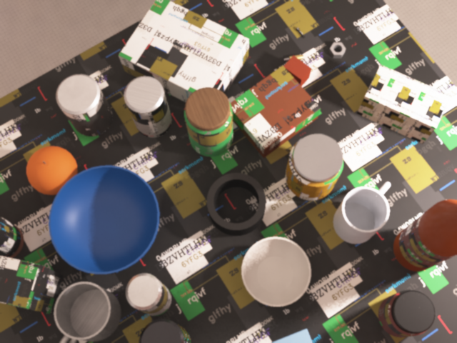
What's the distance to the box at pixel 183,51 from the camera position? Roughly is fine.
1066 millimeters
Estimate how far from the lens the can at pixel 84,105 is. Roughly is fine.
988 millimeters
For the log: distance between the surface at 20,242 and the box at pixel 183,51? Roughly is fine.
437 millimeters
Tell me how far into the scene the bowl at pixel 275,271 sits, measured from the camera. Roughly is fine.
1005 millimeters
Depth reading at the mug at pixel 361,214? Roughly is fine.
1032 millimeters
